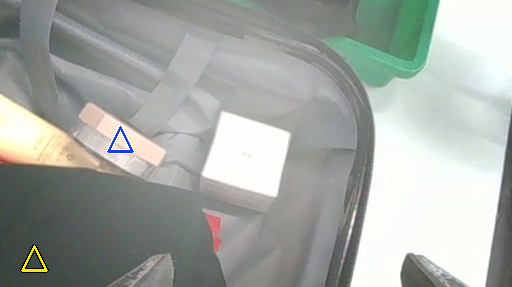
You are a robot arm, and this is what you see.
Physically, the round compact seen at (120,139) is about 6.2 centimeters in length.
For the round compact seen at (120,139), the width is 2.8 centimeters.
